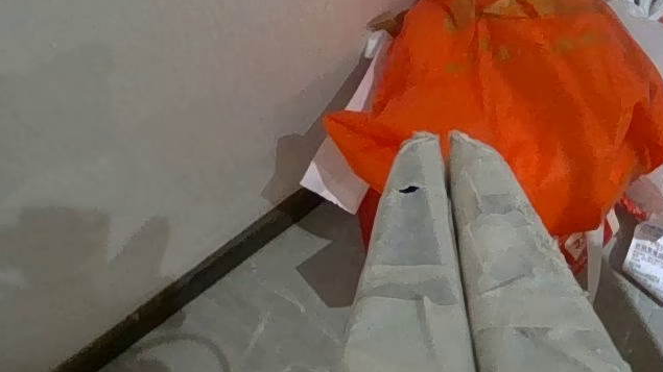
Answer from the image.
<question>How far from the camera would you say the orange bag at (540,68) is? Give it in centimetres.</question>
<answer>44.8 centimetres</answer>
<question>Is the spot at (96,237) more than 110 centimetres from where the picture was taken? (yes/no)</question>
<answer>No</answer>
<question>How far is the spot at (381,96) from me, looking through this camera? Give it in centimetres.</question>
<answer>49.5 centimetres</answer>
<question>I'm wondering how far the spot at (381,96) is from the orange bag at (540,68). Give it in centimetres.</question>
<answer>11.5 centimetres</answer>
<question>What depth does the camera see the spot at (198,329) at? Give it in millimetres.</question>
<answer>718 millimetres</answer>
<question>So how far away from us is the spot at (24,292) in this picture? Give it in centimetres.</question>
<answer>52.4 centimetres</answer>
